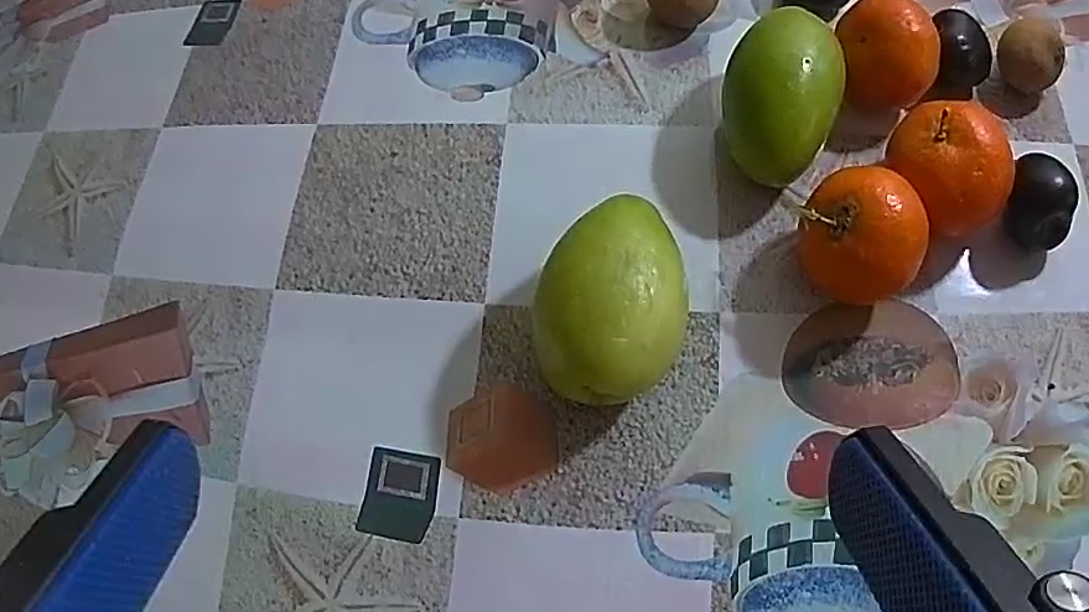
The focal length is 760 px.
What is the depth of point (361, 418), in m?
0.207
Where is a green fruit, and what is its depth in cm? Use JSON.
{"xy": [615, 279], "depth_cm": 17.9}
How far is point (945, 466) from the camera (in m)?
0.174
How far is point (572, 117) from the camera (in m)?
0.246
